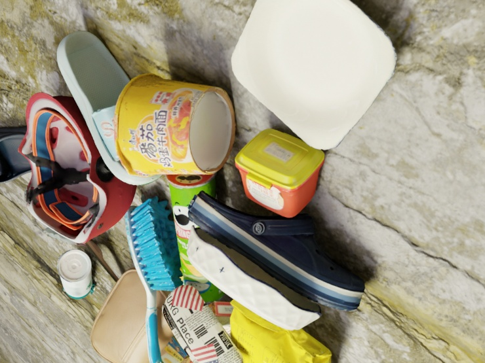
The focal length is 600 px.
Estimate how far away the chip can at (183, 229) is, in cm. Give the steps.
Opposite edges: (197, 175), (205, 301)
True span across the line of sight ≈ 19.3 cm
Span in the image = √((205 - 197)² + (301 - 175)²) = 126 px
Depth = focal length × true span / span in the image = 600 × 19.3 / 126 = 91.9 cm
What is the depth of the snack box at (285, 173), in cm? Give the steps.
Opposite edges: (237, 153), (314, 193)
True span across the line of sight ≈ 10.5 cm
Span in the image = √((314 - 237)² + (193 - 153)²) = 87 px
Depth = focal length × true span / span in the image = 600 × 10.5 / 87 = 72.4 cm
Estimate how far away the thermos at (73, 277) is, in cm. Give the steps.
Opposite edges: (76, 249), (76, 299)
True span across the line of sight ≈ 10.7 cm
Span in the image = 299 - 249 = 50 px
Depth = focal length × true span / span in the image = 600 × 10.7 / 50 = 128.4 cm
